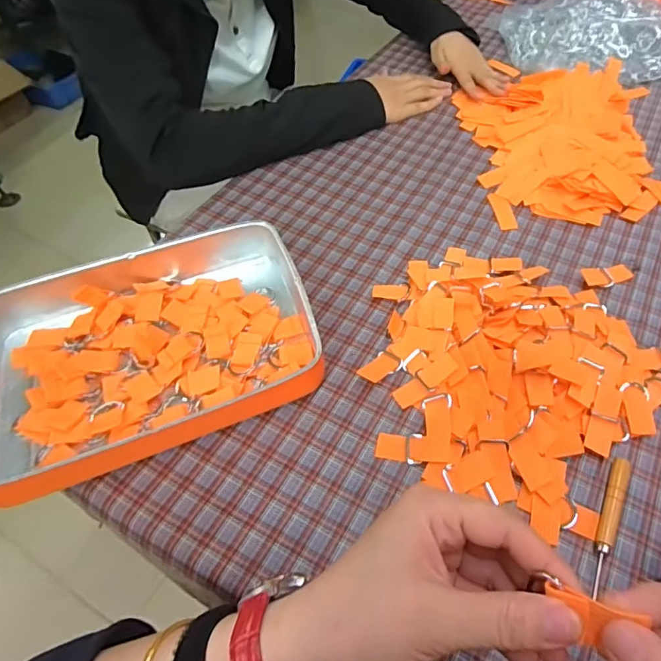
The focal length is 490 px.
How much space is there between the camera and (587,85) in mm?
575

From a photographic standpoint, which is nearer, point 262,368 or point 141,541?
point 141,541

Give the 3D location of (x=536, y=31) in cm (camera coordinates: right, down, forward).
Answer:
(33.2, -48.4, 70.0)

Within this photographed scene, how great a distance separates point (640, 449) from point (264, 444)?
30.4cm

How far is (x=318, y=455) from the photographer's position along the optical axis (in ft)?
1.321

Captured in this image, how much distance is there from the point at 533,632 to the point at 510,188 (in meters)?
0.464

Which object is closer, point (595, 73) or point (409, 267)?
point (409, 267)

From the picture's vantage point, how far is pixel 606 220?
1.639 ft

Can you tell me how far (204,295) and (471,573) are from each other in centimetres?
34.7

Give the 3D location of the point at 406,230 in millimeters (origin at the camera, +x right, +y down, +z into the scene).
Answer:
(88, -114, 528)

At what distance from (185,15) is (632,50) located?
2.158 ft

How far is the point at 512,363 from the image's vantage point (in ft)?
1.262

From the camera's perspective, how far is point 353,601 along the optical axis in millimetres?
217

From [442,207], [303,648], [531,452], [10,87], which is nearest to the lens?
[303,648]

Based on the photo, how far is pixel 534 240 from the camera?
49.8 cm

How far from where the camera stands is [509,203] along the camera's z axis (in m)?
0.526

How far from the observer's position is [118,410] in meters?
0.430

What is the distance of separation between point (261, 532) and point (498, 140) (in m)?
0.514

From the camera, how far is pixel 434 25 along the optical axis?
69.7 centimetres

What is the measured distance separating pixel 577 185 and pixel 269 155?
372 millimetres

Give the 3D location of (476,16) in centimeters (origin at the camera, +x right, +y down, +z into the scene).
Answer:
(25.6, -55.2, 77.4)

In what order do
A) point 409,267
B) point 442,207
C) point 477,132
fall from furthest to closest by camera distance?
point 477,132 > point 442,207 > point 409,267

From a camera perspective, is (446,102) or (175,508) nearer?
(175,508)
